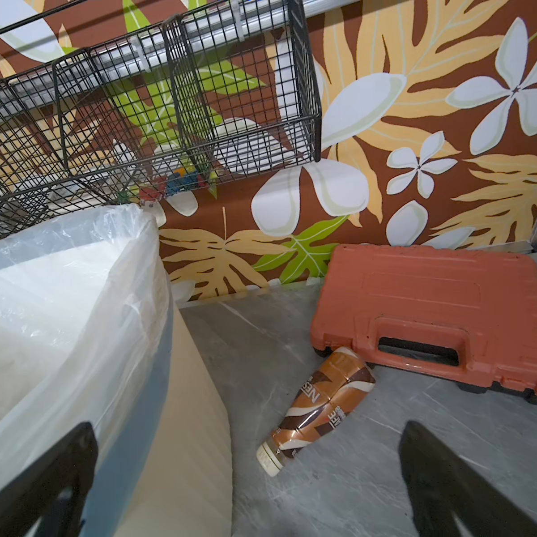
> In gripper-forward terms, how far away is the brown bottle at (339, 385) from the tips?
The axial distance from the jaws to the brown bottle at (339, 385) is 19.3cm.
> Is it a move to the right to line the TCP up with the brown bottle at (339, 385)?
yes
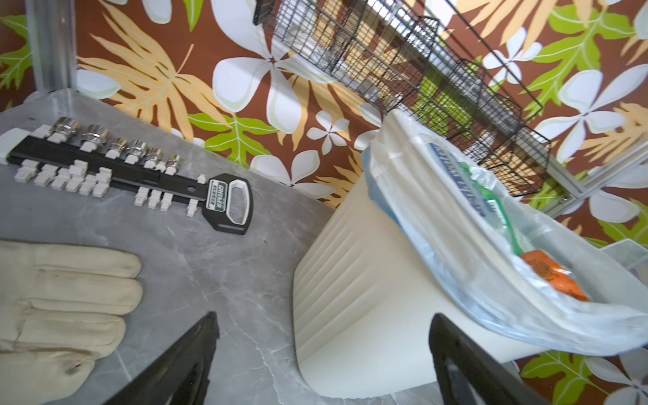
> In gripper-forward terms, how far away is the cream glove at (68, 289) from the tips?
The axial distance from the jaws to the cream glove at (68, 289) is 10.8cm.
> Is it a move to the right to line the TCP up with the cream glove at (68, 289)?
no
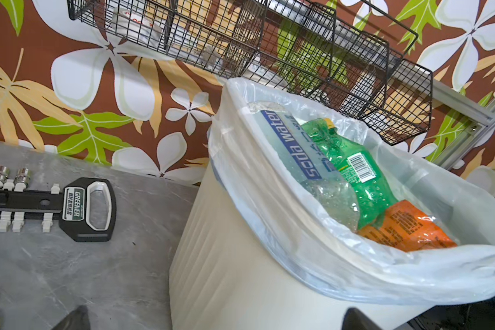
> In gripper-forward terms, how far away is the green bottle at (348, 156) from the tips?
The axial distance from the jaws to the green bottle at (348, 156) is 21.1cm.
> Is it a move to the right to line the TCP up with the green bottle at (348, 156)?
yes
